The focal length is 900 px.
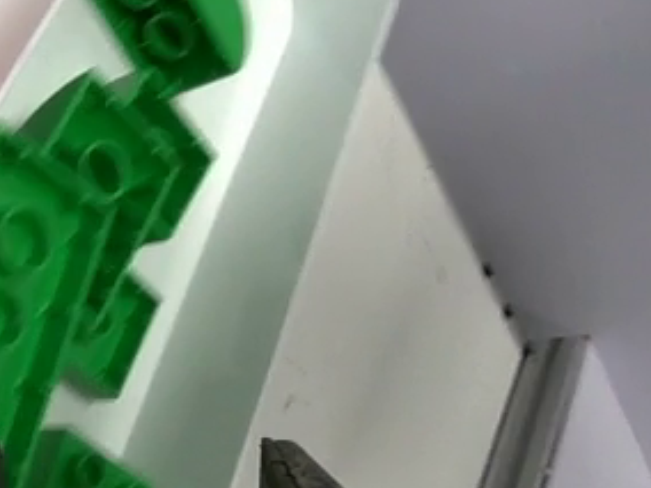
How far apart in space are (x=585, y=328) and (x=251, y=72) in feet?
0.97

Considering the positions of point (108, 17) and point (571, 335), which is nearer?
point (108, 17)

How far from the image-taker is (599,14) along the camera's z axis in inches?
15.93

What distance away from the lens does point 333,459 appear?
320mm

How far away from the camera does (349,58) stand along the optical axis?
0.977 feet

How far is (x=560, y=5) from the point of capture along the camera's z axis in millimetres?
407

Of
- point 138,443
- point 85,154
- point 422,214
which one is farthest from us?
point 422,214

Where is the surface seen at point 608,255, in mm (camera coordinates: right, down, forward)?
(140, 8, 487)

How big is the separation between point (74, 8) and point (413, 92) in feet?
0.77

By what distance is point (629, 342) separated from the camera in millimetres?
525

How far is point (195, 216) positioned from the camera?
272mm

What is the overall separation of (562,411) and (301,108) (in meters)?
0.28

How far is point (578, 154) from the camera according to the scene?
1.480 ft

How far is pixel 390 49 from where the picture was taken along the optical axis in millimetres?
437

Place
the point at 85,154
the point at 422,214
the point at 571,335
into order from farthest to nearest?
the point at 571,335, the point at 422,214, the point at 85,154

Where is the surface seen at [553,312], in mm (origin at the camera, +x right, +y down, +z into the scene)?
(123, 39, 523)

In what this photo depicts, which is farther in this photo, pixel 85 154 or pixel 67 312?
pixel 85 154

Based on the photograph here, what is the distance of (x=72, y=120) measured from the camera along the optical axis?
0.20 meters

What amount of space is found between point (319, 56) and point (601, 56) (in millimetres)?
160

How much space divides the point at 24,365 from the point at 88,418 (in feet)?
0.20

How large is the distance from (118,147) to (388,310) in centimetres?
18.3

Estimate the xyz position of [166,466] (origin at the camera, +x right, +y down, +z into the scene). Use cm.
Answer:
(-4.1, 5.7, 22.4)

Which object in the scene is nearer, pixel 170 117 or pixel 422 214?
pixel 170 117
